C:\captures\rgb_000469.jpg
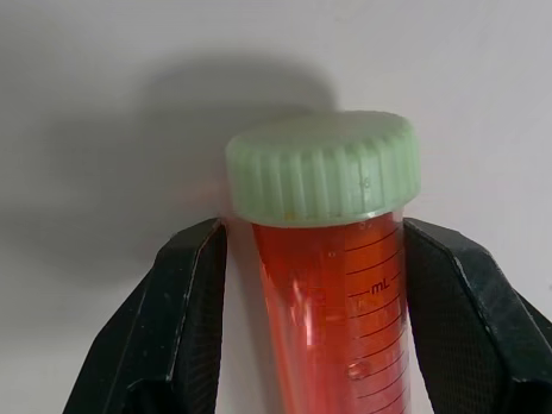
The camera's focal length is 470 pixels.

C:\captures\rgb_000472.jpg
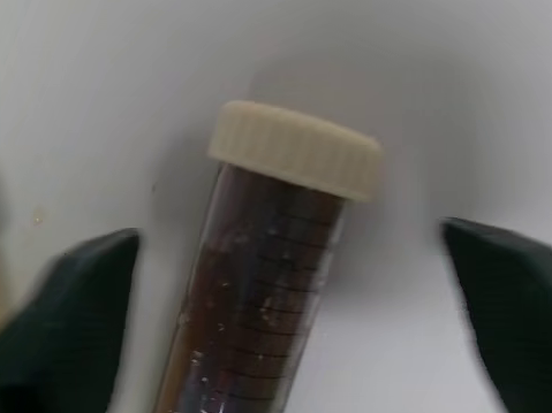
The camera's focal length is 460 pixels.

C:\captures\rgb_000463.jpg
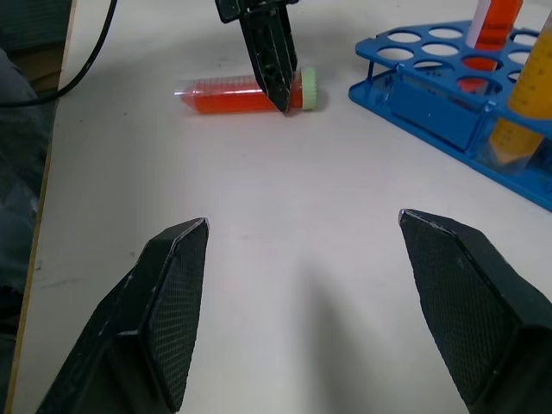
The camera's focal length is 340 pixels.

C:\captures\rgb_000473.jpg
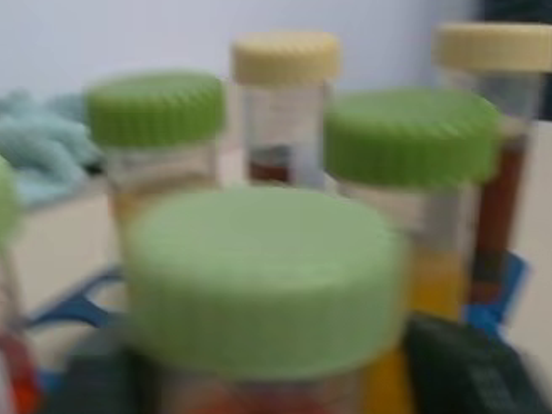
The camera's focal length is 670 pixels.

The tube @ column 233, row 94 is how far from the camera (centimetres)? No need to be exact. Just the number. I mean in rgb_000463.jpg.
27
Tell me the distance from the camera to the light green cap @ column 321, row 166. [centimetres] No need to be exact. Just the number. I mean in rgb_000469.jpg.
8
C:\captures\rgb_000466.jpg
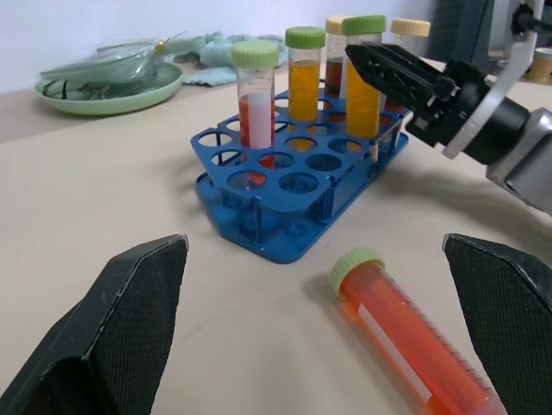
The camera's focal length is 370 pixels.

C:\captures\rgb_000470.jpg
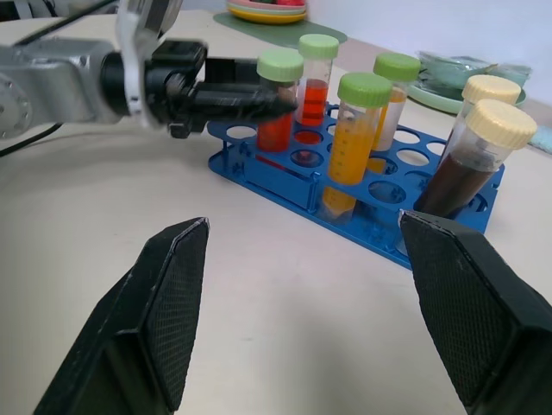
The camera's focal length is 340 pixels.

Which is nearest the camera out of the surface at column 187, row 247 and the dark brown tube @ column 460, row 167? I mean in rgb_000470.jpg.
surface at column 187, row 247
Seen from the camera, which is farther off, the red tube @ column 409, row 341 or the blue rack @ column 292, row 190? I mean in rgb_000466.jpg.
blue rack
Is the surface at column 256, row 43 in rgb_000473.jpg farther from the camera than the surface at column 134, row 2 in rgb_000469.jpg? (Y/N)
Y
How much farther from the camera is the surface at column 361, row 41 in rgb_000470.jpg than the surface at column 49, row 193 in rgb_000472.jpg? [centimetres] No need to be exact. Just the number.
63
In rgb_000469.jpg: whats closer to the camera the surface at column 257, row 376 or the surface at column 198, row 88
surface at column 198, row 88
